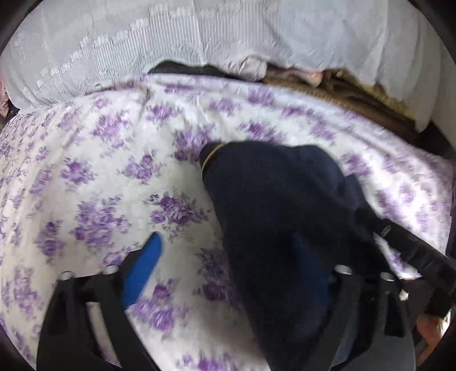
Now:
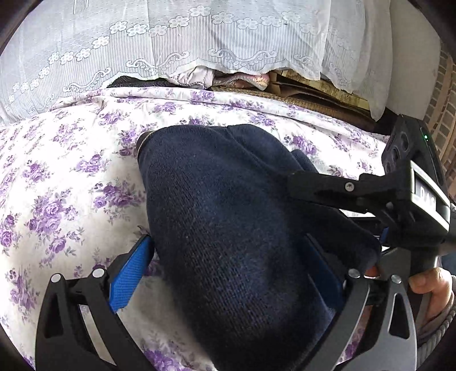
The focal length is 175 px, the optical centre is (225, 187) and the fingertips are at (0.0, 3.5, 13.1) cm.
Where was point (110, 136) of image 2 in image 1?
[162, 135]
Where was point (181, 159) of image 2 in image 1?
[253, 181]
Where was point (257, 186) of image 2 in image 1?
[325, 218]
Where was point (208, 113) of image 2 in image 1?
[268, 118]
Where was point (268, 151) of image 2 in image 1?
[331, 178]
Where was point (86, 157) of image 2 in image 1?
[136, 159]
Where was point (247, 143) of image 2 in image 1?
[316, 167]
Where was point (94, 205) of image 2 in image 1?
[151, 219]
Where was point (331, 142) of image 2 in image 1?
[382, 163]
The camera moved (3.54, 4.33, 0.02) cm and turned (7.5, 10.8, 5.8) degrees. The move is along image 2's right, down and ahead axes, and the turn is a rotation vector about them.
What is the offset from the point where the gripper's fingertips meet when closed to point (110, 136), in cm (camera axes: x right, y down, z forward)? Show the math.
Match in image 1: (162, 135)
Lens distortion: too large to triangulate
Depth by eye ~ 21.5 cm
Right of the camera ~ -17.3 cm
Down from the camera ~ -7.7 cm
Offset = (right, down, depth) - fingertips = (-17.3, -7.7, 21.5) - (0.0, 3.5, 13.1) = (-17.3, -11.2, 8.4) cm
Between the fingers? no
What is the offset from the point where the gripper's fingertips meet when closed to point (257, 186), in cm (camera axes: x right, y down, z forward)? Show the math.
Match in image 1: (325, 218)
Lens distortion: too large to triangulate
Depth by eye ~ 13.4 cm
Right of the camera = (x - centre x) * depth / focal length = (257 - 225) * 13.4 / 175 = 2.5 cm
Down from the camera = (y - centre y) * depth / focal length = (186 - 187) * 13.4 / 175 = -0.1 cm
Offset = (right, down, depth) - fingertips = (2.5, -0.1, 13.4) - (0.0, 3.5, 13.1) = (2.5, -3.6, 0.3) cm
Between the fingers? no
